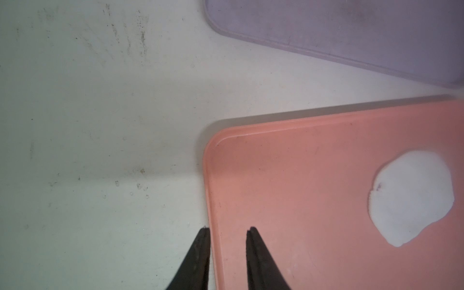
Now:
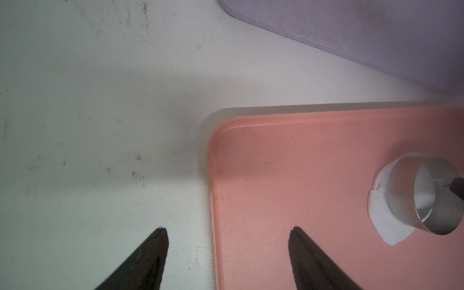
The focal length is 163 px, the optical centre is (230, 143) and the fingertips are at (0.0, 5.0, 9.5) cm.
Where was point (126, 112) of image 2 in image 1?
[129, 130]
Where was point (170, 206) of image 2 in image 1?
[171, 213]
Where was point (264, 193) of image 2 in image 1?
[260, 198]
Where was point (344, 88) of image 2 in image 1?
[337, 91]
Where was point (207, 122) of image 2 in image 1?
[202, 134]
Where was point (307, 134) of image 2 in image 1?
[301, 139]
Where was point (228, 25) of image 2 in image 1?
[218, 43]
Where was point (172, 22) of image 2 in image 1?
[167, 46]
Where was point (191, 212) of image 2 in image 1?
[191, 219]
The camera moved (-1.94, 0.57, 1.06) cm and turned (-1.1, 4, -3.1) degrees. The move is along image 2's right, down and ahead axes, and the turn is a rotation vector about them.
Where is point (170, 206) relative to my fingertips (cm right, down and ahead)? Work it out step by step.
In image 1: (171, 213)
Lens distortion: small
Without the rotation = (171, 213) rotated by (1.1, -4, 3.1) degrees = (155, 208)
Parallax in x = 155 - 170 = -15 px
Pixels from centre = 155 - 230 = -75 px
Depth = (focal length * move right - pixels from centre * move ahead) / parallax = (163 * (-1.94) - (-75) * 1.06) / (-15) = (-316.22 - (-79.5)) / (-15) = -236.72 / (-15) = 15.8 cm
Right of the camera ≈ -5.8 cm
Down from the camera ≈ 5.7 cm
Offset = (right, down, depth) - fingertips = (-5.8, 5.7, 15.8) - (0.0, 5.0, 9.5) = (-5.8, 0.7, 6.3) cm
Between the fingers? no
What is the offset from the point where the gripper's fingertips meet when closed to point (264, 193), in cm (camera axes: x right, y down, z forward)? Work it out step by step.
In image 1: (260, 198)
Lens distortion: small
Without the rotation = (260, 198) rotated by (1.1, -4, 3.1) degrees = (245, 195)
Parallax in x = 245 - 264 = -19 px
Pixels from centre = 245 - 230 = 15 px
Depth = (focal length * move right - pixels from centre * move ahead) / parallax = (163 * (-1.94) - 15 * 1.06) / (-19) = (-316.22 - 15.9) / (-19) = -332.12 / (-19) = 17.5 cm
Right of the camera ≈ 3.7 cm
Down from the camera ≈ 5.1 cm
Offset = (right, down, depth) - fingertips = (3.7, 5.1, 17.5) - (0.0, 5.0, 9.5) = (3.7, 0.1, 8.0) cm
Between the fingers? no
